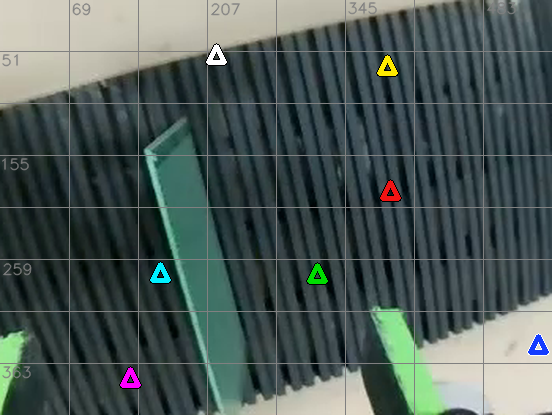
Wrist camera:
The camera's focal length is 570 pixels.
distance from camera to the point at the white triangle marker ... 9.5 in
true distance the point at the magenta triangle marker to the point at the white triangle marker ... 6.3 in
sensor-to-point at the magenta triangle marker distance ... 10.5 in
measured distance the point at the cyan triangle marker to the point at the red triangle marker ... 4.6 in
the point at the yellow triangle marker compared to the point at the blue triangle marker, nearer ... The point at the yellow triangle marker
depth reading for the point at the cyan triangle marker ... 10.2 in
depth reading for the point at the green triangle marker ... 10.9 in
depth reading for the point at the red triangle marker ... 10.8 in
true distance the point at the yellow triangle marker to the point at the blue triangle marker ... 8.7 in
